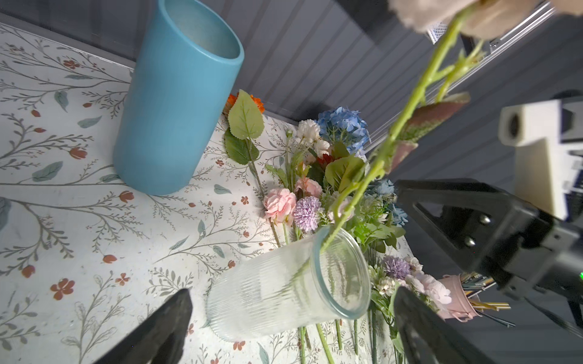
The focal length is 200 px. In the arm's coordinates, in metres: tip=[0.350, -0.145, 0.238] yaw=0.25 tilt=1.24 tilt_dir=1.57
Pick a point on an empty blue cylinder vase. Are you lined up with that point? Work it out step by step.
Empty blue cylinder vase: at (176, 104)
Where the gripper would land if lowered straight down: (174, 339)
Error right in the picture ≈ -0.085 m
Error up in the picture ≈ 0.149 m
Picture right, in the arm's axes = (cos(yaw), sin(yaw)) = (cos(0.25), sin(0.25)) = (0.969, 0.247)
Picture up, in the arm's axes = (-sin(yaw), cos(yaw)) = (-0.247, 0.969)
Move = error right × picture right + error up × picture up = -0.085 × (0.969, 0.247) + 0.149 × (-0.247, 0.969) = (-0.119, 0.123) m
New position = tip + move = (0.350, -0.145) + (-0.119, 0.123) = (0.231, -0.022) m
Length of the move = √((-0.119)² + 0.123²) = 0.171 m
Lined up (within 0.02 m)? 0.171 ≥ 0.02, so no
